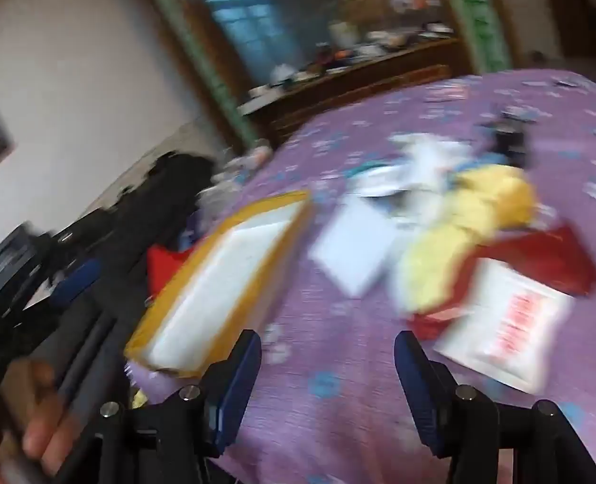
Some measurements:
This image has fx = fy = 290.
From the camera's viewpoint, the farther of the spot at pixel 277,190 and the spot at pixel 216,441 is the spot at pixel 277,190.
Of the spot at pixel 394,482 and the spot at pixel 325,171, the one sitting further away is the spot at pixel 325,171.
The range from the camera to the spot at pixel 162,204 is 129.8 centimeters.
The range from the camera to the spot at pixel 246,233 is 45.9 centimeters.
The segment joining the spot at pixel 394,482 and the spot at pixel 277,190 has a length of 50.1 centimeters.
